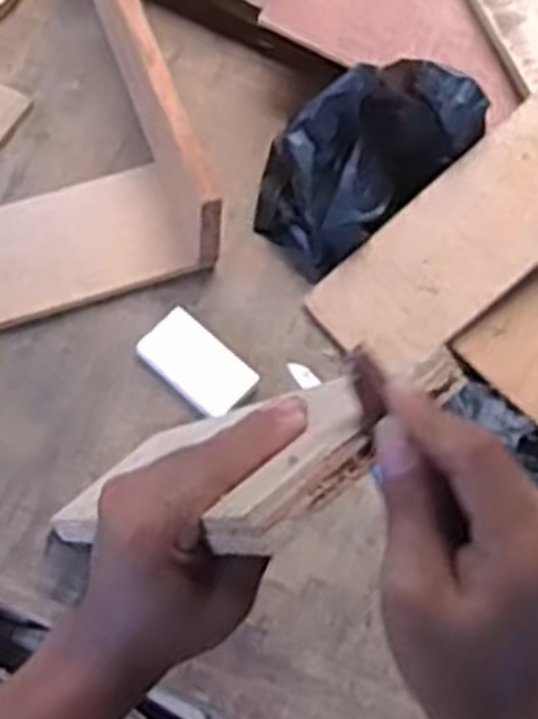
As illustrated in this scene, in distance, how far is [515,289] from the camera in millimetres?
853

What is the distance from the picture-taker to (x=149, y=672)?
0.449m

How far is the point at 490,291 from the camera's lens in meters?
0.840

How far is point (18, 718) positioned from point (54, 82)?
0.716 meters

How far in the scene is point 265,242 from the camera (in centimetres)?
92.0

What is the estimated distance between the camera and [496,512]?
0.363 metres

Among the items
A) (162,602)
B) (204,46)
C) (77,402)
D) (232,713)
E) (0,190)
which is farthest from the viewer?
(204,46)

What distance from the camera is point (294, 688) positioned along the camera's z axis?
75.5 centimetres

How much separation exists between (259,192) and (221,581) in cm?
55.8

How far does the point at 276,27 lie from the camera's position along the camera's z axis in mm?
924

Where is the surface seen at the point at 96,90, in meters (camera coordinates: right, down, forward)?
(-0.176, -0.275, 0.983)

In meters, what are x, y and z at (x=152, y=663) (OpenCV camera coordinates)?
(-0.054, 0.140, 0.445)

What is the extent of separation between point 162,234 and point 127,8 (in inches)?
8.21

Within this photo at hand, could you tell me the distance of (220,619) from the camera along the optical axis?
1.463 ft

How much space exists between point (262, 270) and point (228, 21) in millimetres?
296

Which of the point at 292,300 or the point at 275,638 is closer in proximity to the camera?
the point at 275,638

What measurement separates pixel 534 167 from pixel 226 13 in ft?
1.222

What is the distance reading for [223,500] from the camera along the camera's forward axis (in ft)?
1.399

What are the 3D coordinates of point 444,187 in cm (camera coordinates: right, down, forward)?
(15.4, -15.2, 87.2)

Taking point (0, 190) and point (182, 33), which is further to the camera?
point (182, 33)

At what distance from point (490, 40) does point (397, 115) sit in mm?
107

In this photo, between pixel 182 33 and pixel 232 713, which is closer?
pixel 232 713

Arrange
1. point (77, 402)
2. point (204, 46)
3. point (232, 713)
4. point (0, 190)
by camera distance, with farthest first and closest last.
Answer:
point (204, 46) → point (0, 190) → point (77, 402) → point (232, 713)
